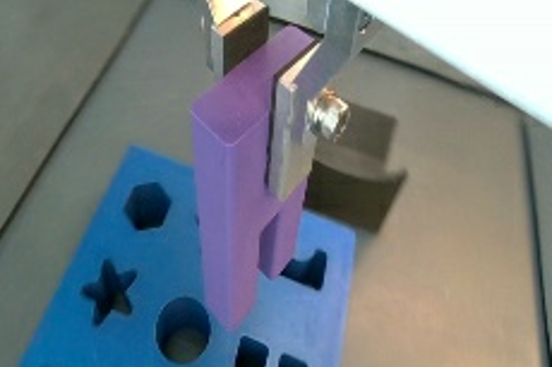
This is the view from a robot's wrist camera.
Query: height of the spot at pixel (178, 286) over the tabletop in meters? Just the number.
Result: 0.05
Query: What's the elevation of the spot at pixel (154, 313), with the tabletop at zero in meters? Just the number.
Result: 0.05
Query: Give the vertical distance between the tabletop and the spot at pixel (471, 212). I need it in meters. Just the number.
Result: 0.00
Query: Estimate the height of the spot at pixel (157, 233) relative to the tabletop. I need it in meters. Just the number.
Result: 0.05
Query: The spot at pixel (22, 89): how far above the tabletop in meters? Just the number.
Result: 0.06
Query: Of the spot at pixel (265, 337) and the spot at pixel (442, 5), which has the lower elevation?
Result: spot at pixel (265, 337)
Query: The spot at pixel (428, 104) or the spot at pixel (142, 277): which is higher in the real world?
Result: spot at pixel (142, 277)
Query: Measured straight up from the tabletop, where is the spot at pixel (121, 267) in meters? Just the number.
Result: 0.05
